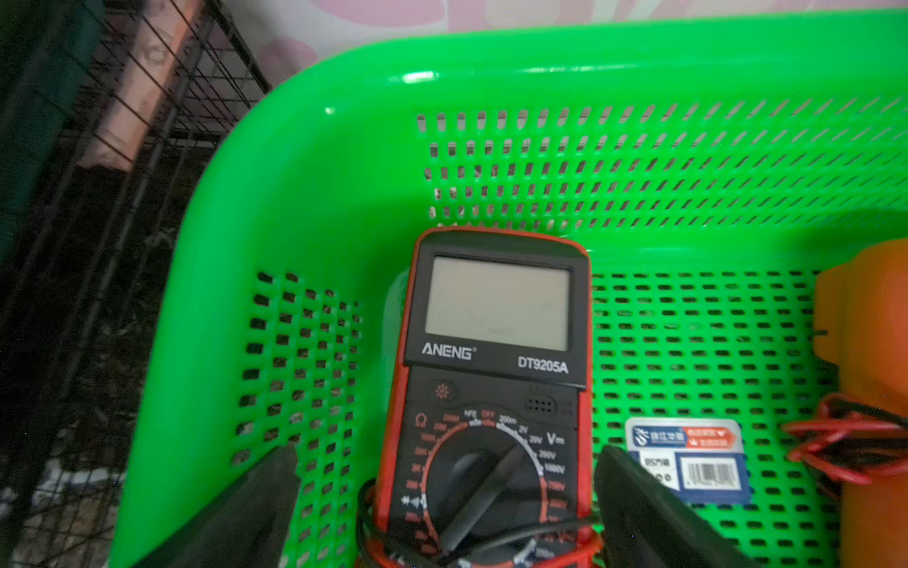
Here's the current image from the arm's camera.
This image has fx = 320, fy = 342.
Prompt: Compute the distance along the gripper's forward axis from the finger tips to the red-black multimeter at (487,454). [metres] Number only.
Response: 0.021

Prompt: lateral offset of the red-black multimeter at (487,454) from the gripper fingers in metres? Number only. Positive means left.
Response: -0.017

